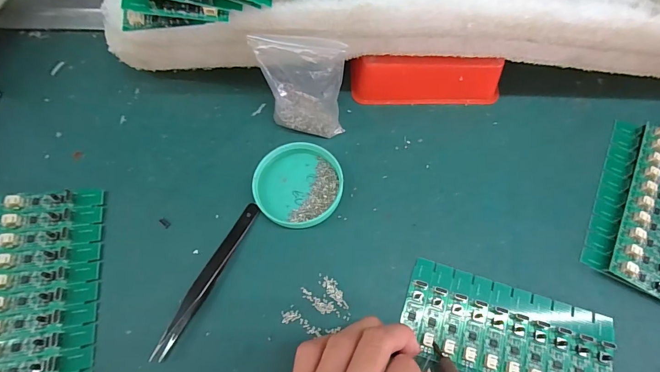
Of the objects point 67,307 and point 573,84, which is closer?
point 67,307

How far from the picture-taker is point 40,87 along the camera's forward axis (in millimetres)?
340

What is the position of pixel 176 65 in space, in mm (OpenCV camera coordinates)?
(-128, -102, 317)

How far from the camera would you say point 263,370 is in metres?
0.23

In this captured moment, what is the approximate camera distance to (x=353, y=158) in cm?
29.4

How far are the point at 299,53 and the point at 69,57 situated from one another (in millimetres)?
244

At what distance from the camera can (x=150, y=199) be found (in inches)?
11.31

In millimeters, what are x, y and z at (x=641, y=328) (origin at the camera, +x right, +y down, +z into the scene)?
(214, 98, 226)

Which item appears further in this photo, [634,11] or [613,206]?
[613,206]

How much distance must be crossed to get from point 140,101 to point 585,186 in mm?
380

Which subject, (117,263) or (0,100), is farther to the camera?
(0,100)

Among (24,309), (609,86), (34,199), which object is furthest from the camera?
(609,86)

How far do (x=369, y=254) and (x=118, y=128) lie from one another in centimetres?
23.4

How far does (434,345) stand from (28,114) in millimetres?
373

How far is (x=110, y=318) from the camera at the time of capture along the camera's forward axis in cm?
25.4

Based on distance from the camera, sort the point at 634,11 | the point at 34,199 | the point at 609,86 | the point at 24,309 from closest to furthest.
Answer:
1. the point at 634,11
2. the point at 24,309
3. the point at 34,199
4. the point at 609,86

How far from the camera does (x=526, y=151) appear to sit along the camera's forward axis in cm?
28.6

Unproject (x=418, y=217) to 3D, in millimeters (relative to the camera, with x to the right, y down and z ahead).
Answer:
(69, 25, 270)

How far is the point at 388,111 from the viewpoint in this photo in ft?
1.02

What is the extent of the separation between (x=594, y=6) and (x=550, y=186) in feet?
0.42

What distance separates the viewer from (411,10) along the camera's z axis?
23.1cm

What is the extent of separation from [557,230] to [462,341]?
4.40 inches

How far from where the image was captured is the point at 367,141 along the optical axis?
30.1 cm
